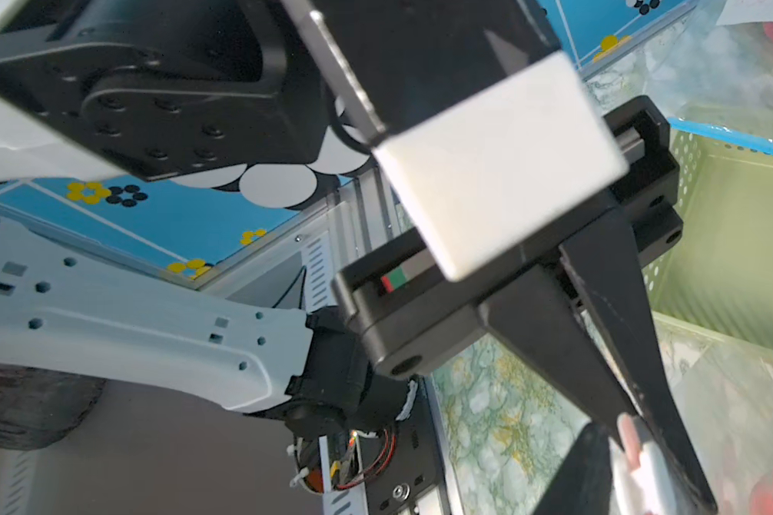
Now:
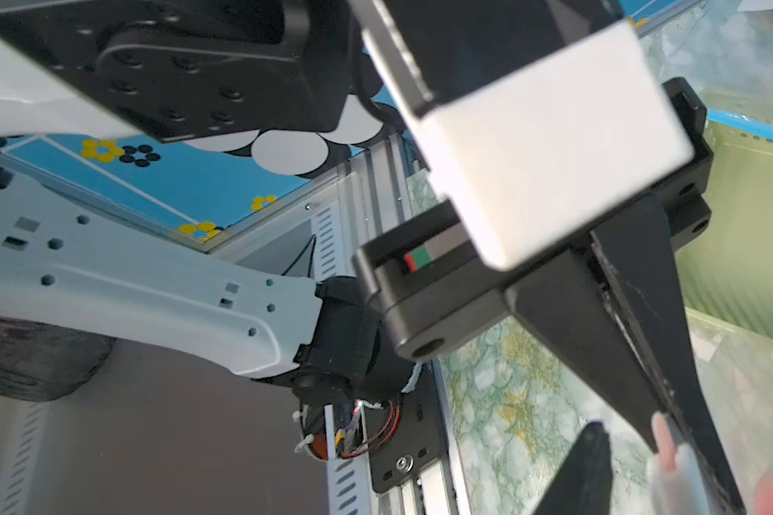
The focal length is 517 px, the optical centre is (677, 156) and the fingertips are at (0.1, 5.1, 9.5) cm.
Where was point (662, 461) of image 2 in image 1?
[628, 460]
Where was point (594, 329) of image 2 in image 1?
[565, 339]
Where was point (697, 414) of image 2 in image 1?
[666, 415]
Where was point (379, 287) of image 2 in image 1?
[357, 309]
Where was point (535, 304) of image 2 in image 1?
[505, 318]
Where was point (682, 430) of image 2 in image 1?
[652, 430]
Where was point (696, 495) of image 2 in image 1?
[662, 490]
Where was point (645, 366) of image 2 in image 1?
[617, 372]
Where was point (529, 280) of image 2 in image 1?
[499, 295]
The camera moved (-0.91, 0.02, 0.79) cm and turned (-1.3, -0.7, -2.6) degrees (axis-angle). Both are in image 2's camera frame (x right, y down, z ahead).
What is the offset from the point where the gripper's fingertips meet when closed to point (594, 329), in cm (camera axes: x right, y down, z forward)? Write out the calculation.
Same point in image 1: (565, 339)
Lens distortion: small
With the camera's turn undone = (565, 339) rotated by (1.3, 0.7, 2.6) degrees = (565, 320)
Parallax in x = 565 - 594 = -29 px
Pixels from centre = 565 - 677 = -112 px
Depth = (focal length * move right - pixels from centre * move ahead) / parallax = (517 * (-0.91) - (-112) * 0.79) / (-29) = (-470.47 - (-88.48)) / (-29) = -381.99 / (-29) = 13.2 cm
Right of the camera ~ -2.1 cm
Down from the camera ~ 4.1 cm
Offset = (right, down, depth) - fingertips = (-2.1, 4.1, 13.2) - (0.1, 5.1, 9.5) = (-2.2, -1.0, 3.7) cm
Between the fingers? no
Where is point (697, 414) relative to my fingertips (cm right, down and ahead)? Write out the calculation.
Same point in image 1: (666, 415)
Lens distortion: small
With the camera's turn undone = (666, 415) rotated by (1.3, 0.7, 2.6) degrees = (661, 400)
Parallax in x = 661 - 697 = -36 px
Pixels from centre = 661 - 677 = -16 px
Depth = (focal length * move right - pixels from centre * move ahead) / parallax = (517 * (-0.91) - (-16) * 0.79) / (-36) = (-470.47 - (-12.64)) / (-36) = -457.83 / (-36) = 12.7 cm
Right of the camera ~ 0.5 cm
Down from the camera ~ 5.9 cm
Offset = (right, down, depth) - fingertips = (0.5, 5.9, 12.7) - (0.1, 5.1, 9.5) = (0.4, 0.8, 3.2) cm
Between the fingers? no
